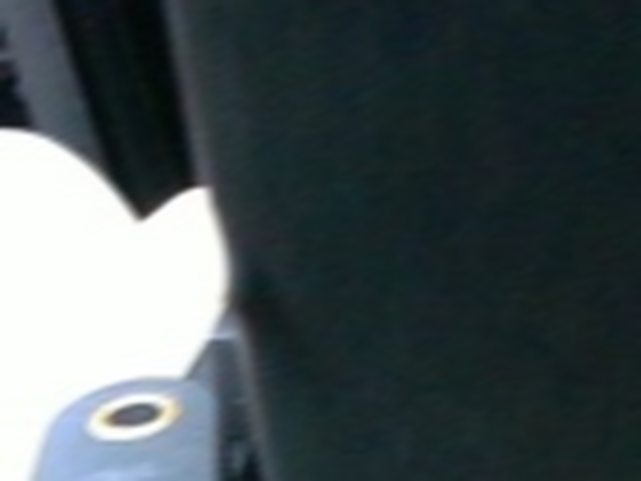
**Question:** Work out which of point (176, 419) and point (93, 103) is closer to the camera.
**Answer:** point (176, 419)

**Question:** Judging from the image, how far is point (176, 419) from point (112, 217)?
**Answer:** approximately 24.5 cm

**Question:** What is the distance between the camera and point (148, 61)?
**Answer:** approximately 151.0 cm

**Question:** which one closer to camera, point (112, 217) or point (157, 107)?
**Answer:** point (112, 217)

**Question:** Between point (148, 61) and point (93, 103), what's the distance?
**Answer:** approximately 9.7 cm

